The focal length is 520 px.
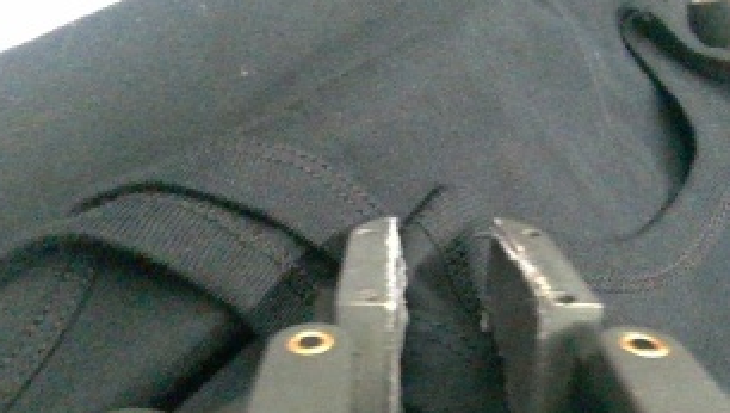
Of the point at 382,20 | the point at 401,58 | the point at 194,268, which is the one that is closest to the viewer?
the point at 194,268

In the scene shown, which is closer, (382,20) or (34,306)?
(34,306)

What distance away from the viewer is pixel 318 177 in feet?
0.32

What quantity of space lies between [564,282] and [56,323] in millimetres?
90

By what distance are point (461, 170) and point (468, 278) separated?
0.03m

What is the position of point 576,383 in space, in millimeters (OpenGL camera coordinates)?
(29, -24, -69)

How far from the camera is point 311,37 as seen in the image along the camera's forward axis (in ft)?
0.49

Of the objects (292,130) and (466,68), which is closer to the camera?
(292,130)

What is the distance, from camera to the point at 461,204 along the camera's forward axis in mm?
107

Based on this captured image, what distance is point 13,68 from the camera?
125 mm

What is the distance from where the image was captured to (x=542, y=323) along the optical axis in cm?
7.0

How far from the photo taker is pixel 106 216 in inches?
3.42

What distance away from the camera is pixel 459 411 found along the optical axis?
0.274 ft

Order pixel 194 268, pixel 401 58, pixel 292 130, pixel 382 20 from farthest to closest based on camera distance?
pixel 382 20
pixel 401 58
pixel 292 130
pixel 194 268

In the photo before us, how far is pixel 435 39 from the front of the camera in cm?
13.9

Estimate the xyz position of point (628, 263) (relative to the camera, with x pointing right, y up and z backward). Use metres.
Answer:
(0.064, -0.014, -0.121)

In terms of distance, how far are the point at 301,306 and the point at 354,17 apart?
0.10 meters

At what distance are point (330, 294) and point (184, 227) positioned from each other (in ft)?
0.09

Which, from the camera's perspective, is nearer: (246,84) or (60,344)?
(60,344)

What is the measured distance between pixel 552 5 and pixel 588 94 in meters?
0.03

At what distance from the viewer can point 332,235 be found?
9.1 cm

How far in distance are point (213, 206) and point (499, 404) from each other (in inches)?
2.31

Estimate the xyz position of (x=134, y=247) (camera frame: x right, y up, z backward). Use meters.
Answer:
(-0.036, -0.006, -0.084)
